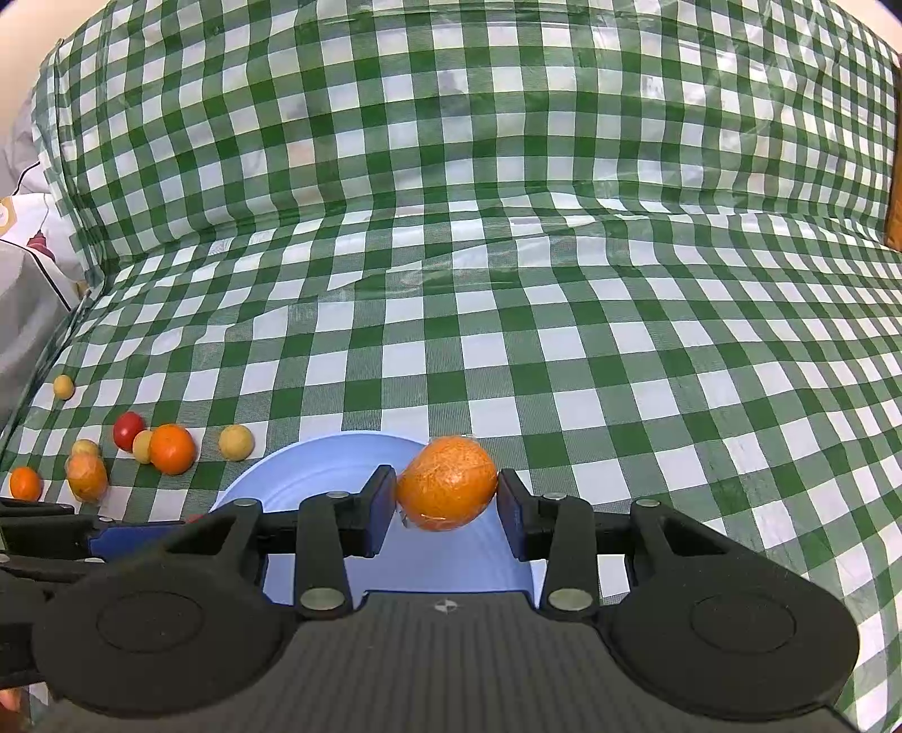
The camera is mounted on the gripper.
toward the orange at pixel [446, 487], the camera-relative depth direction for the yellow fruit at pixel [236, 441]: closer
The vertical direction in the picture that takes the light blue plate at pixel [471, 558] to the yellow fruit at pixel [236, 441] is up.
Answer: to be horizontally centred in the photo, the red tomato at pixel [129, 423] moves right.
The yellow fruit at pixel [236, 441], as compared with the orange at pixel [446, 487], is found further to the left in the image.
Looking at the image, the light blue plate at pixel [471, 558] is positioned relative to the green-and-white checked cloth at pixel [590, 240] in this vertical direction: down.
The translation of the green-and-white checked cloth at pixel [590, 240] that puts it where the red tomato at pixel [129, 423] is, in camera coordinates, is 411 mm to the left, 178 mm down and 117 mm back.
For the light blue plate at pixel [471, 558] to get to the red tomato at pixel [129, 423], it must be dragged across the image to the left.
